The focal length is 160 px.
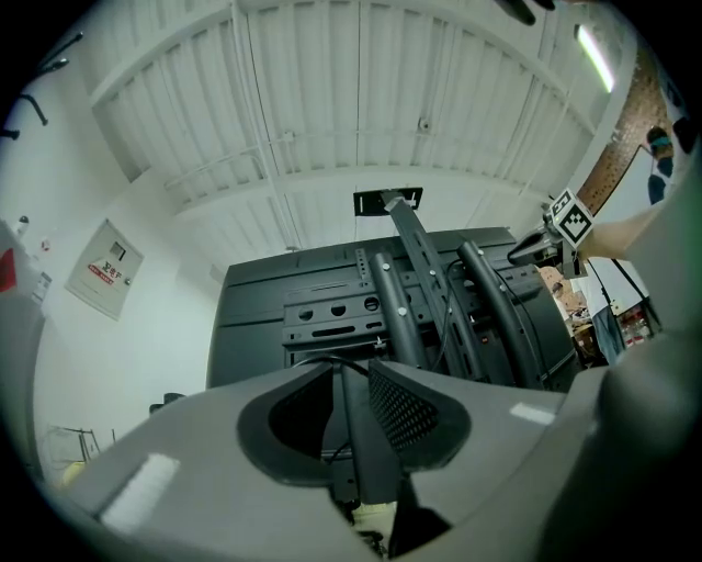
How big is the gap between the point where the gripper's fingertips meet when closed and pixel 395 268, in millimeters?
225

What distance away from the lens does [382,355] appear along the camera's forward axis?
30.7cm

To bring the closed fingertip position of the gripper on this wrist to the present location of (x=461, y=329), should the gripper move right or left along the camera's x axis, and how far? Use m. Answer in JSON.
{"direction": "right", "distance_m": 0.198}

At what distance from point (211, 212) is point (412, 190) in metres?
1.793

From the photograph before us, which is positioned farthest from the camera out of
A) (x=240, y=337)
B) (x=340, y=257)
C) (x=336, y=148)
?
(x=336, y=148)

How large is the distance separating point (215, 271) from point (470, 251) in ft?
9.766

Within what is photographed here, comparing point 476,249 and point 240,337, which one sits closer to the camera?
point 476,249

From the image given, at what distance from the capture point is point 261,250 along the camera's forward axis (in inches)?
81.58

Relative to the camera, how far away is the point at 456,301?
0.986 ft

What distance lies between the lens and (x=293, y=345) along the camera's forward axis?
0.293 m

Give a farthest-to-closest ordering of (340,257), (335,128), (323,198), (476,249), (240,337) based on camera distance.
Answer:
(323,198)
(335,128)
(340,257)
(240,337)
(476,249)

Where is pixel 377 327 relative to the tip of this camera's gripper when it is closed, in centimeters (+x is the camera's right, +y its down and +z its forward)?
(4.1, 3.2, 18.4)

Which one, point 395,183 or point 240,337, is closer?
point 240,337

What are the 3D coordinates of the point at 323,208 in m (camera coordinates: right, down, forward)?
(-0.311, -0.806, 1.715)

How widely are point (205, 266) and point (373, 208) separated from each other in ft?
8.190

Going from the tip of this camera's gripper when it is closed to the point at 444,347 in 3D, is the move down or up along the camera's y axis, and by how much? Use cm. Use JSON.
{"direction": "down", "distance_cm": 6.4}

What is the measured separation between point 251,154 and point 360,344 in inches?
66.49

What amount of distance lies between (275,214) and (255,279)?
1.482 metres

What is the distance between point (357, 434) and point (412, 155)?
1936mm

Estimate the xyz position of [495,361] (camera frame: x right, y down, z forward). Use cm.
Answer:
(31.9, 17.9, 27.6)

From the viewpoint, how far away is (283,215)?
1520 mm

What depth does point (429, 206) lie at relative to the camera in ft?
6.074

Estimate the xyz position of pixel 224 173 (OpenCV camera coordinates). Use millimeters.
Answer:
(-1179, -998, 1149)

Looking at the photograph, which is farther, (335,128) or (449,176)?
(449,176)

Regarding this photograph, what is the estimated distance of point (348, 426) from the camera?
26.1cm

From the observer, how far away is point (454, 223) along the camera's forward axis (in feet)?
6.986

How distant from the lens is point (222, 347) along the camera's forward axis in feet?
1.204
